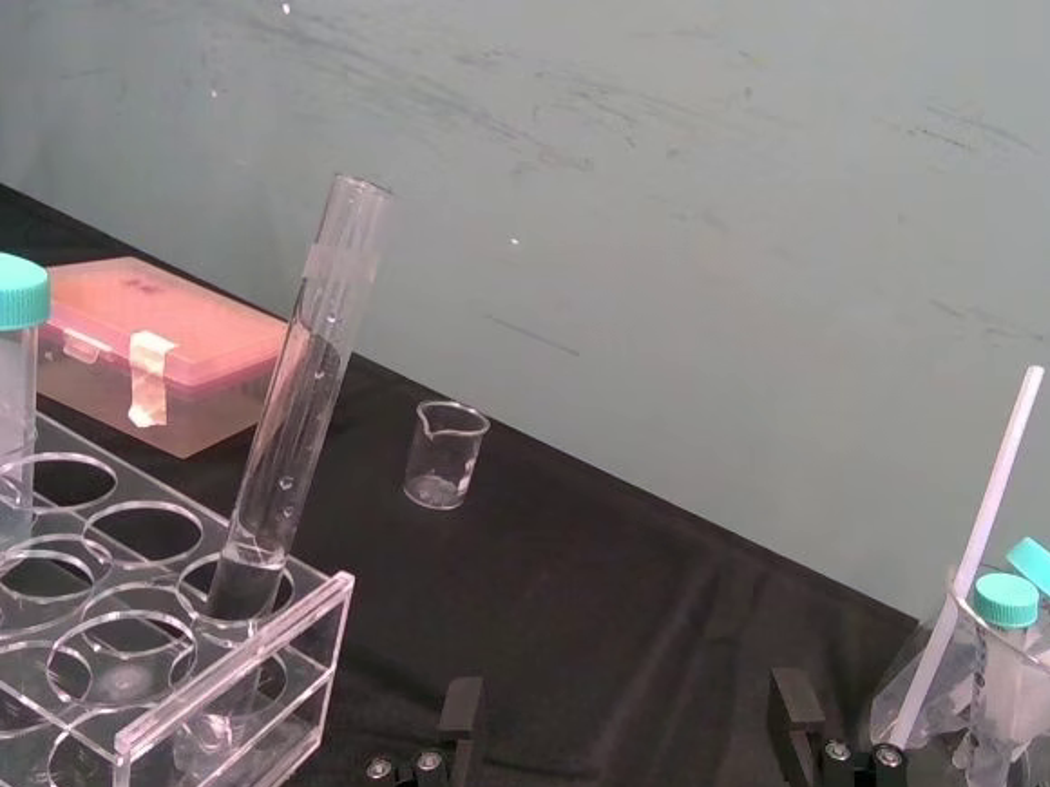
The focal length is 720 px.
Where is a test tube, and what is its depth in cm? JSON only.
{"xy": [344, 254], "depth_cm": 18.8}
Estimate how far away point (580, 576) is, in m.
0.383
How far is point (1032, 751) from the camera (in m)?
0.293
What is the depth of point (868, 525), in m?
0.734
